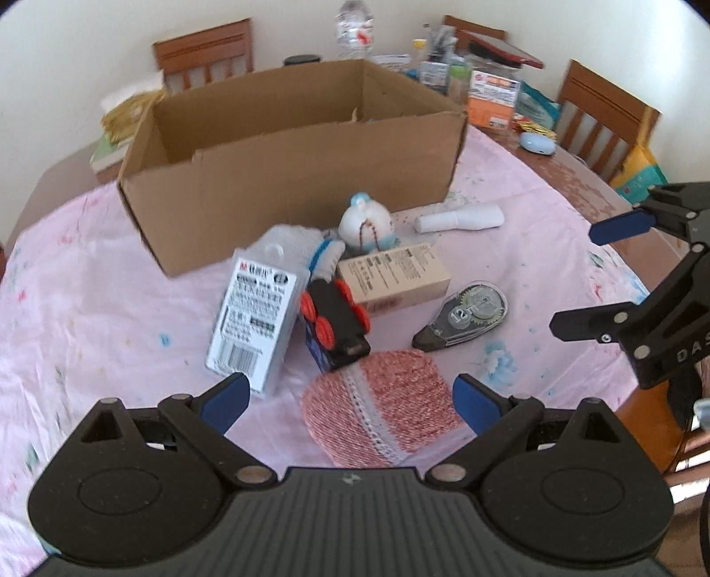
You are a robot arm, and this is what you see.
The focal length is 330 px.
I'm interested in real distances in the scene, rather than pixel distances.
The Euclidean distance from the spot at pixel (73, 239) to the spot at pixel (518, 355) measures 48.6 cm.
From the spot at pixel (121, 107) to the spot at pixel (368, 372) it is 59.1 cm.
When the spot at pixel (149, 54) and the spot at pixel (290, 87) are compared by distance to the camera, the closer is the spot at pixel (290, 87).
The 3D distance between the spot at pixel (149, 54) and the spot at pixel (290, 87) comes to 104.9 cm.
The camera sees the spot at pixel (369, 128) at a depth of 22.4 cm.
Comparing the spot at pixel (368, 372) and the spot at pixel (73, 239), the more distant object is the spot at pixel (73, 239).
When the spot at pixel (518, 355) and the spot at pixel (121, 107) are compared by distance to the camera, the closer is the spot at pixel (518, 355).
